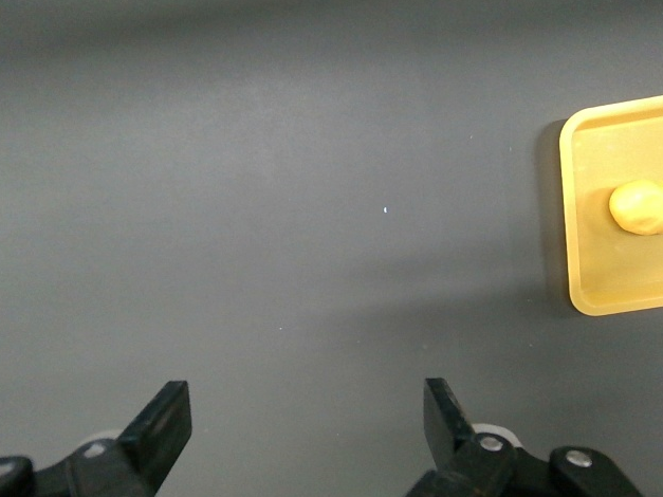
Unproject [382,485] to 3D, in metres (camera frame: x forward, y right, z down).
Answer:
(0.612, 0.077, 0.359)

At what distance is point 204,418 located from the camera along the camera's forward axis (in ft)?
1.976

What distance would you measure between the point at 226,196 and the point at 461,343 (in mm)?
381

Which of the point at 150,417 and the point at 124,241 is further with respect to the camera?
the point at 124,241

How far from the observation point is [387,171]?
53.5 cm

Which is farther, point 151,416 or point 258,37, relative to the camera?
point 258,37

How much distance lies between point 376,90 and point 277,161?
15.5cm

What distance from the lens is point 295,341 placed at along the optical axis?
578mm

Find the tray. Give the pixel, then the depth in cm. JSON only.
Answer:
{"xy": [606, 142], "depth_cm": 51.6}

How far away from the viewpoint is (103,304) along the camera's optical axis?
57.7 centimetres

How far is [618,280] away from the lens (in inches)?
21.42

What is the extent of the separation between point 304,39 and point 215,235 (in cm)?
27.6

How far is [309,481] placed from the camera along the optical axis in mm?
615

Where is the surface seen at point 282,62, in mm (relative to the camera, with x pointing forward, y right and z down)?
(517, -61, -234)

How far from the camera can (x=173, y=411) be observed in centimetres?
13.6

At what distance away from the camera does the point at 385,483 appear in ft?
2.004

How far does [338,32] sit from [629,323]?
0.550 m
